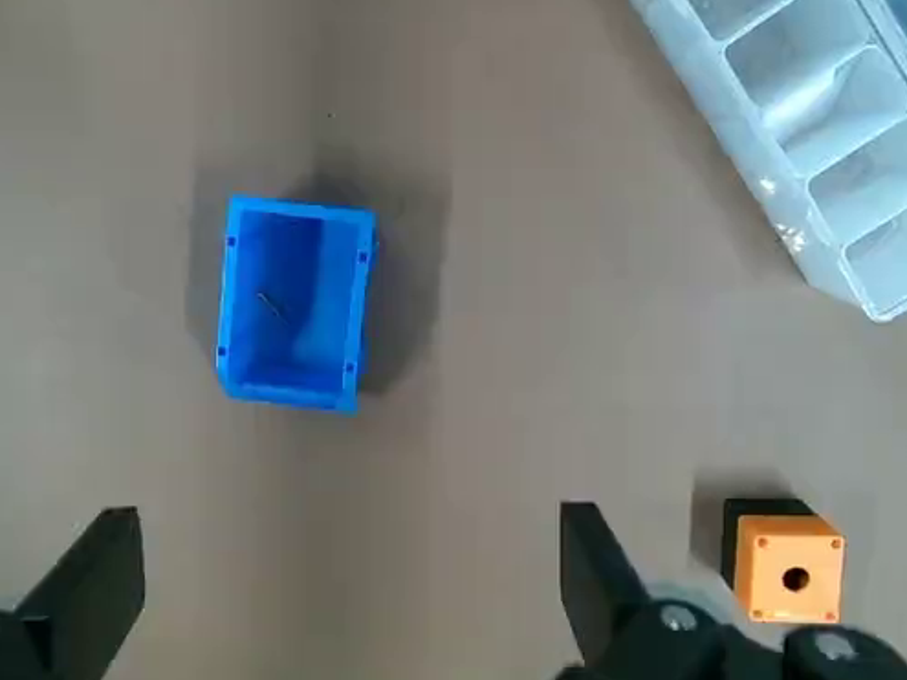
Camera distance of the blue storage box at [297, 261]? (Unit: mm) The camera is 623 mm from the blue storage box at [297, 261].
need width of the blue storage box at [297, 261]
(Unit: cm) It measures about 11.0 cm.
